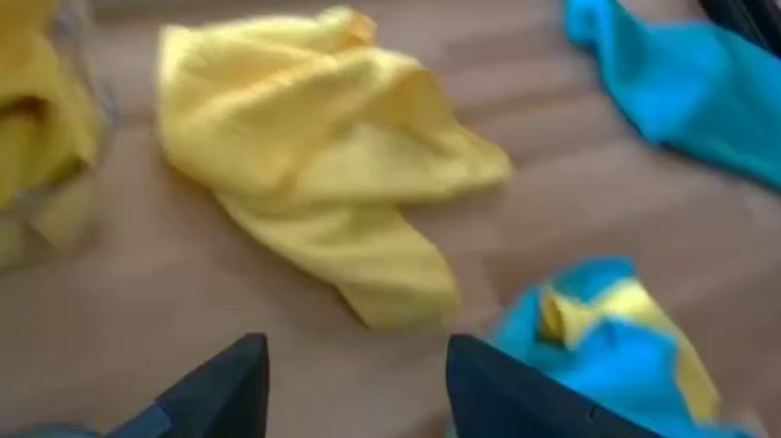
horizontal and vertical TCP correction for the bright yellow microfiber towel seen at (313, 128) (cm; use signs: + is right and down) = (-1, -2)
camera-to-bright yellow microfiber towel seen at (313, 128) distance (cm) = 33
